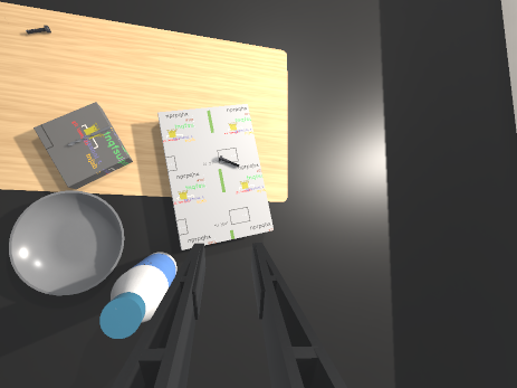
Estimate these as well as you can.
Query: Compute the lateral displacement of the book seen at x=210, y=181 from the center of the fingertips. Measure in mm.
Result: 27mm left
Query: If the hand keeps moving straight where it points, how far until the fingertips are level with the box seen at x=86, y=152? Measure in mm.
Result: 208mm
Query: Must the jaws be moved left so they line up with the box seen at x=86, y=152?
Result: yes
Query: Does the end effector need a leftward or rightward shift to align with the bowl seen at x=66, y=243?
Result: left
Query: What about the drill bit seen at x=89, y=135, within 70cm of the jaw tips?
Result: yes
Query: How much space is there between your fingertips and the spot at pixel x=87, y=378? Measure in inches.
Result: 13in
